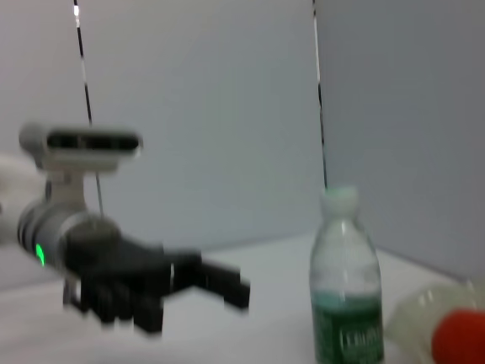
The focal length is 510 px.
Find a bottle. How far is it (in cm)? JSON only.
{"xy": [344, 266], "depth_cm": 40.9}
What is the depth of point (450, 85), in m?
0.646
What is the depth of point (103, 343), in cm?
56.7
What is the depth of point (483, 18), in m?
0.586
